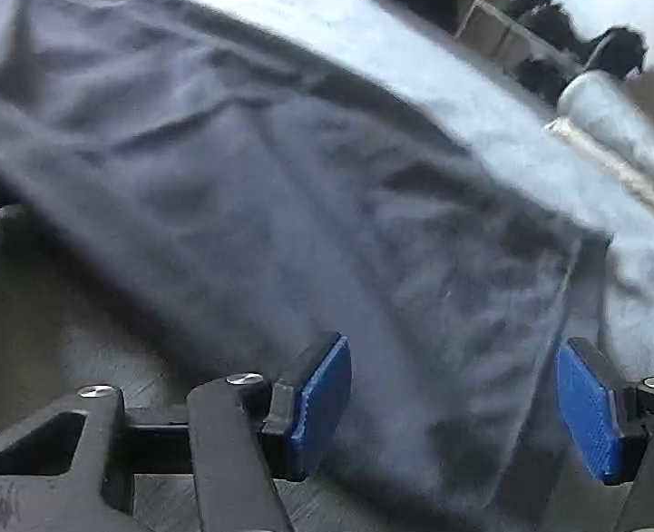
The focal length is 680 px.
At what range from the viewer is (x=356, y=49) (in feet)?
1.954

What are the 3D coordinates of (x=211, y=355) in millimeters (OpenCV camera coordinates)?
(-35, 27, 203)

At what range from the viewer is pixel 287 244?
0.875 ft

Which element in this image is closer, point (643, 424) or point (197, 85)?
point (643, 424)

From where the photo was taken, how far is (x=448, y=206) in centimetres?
35.6

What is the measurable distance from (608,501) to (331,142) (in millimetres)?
219

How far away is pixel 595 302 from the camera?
1.148 feet

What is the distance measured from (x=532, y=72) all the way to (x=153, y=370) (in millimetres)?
1707

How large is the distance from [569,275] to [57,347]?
27.6 cm

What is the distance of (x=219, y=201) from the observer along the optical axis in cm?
26.6

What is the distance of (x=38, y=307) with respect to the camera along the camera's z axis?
186mm

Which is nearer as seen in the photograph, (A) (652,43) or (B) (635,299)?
(B) (635,299)

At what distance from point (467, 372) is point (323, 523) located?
10.2cm

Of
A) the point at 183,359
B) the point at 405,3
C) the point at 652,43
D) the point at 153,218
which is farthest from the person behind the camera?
the point at 652,43

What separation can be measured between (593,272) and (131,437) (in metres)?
0.340

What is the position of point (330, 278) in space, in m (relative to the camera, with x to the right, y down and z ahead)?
(0.001, 0.005, 0.263)

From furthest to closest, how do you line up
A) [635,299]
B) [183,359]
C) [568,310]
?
[635,299], [568,310], [183,359]

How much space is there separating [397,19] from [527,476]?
73.9 centimetres

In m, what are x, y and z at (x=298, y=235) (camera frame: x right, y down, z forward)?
(-0.011, -0.012, 0.274)

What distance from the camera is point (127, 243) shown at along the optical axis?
215 millimetres

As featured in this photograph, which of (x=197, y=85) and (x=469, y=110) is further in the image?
(x=469, y=110)

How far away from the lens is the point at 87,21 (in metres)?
0.333

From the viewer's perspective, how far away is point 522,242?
0.361 meters
